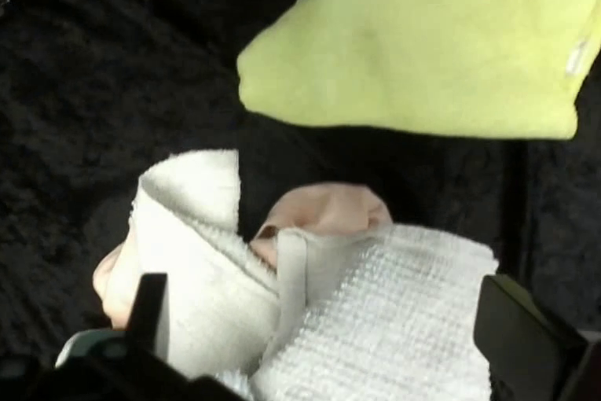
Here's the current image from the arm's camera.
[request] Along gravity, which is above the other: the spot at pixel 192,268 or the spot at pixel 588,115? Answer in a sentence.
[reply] Of the spot at pixel 192,268 and the spot at pixel 588,115, the spot at pixel 192,268 is higher.
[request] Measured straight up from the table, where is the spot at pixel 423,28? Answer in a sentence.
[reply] Relative to the table, the height of the spot at pixel 423,28 is 1.5 inches.
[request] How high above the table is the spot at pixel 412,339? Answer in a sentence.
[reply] The spot at pixel 412,339 is 4.3 inches above the table.
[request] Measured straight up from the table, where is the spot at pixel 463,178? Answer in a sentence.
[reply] The spot at pixel 463,178 is 0.0 inches above the table.
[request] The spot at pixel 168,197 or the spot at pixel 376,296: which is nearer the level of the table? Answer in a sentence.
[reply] Of the spot at pixel 168,197 and the spot at pixel 376,296, the spot at pixel 168,197 is lower.
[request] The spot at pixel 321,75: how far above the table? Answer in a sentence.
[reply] Relative to the table, the height of the spot at pixel 321,75 is 2.2 inches.
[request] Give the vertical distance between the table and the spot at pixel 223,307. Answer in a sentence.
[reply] The spot at pixel 223,307 is 2.1 inches above the table.
